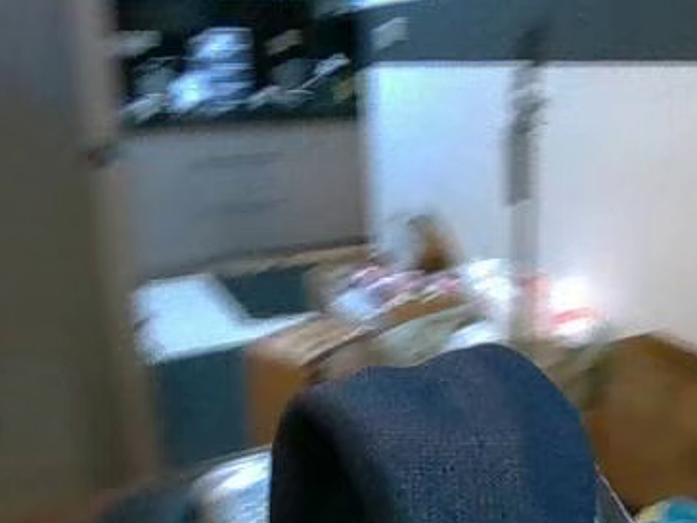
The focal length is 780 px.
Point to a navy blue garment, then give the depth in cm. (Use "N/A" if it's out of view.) x=454, y=516, 7.2 centimetres
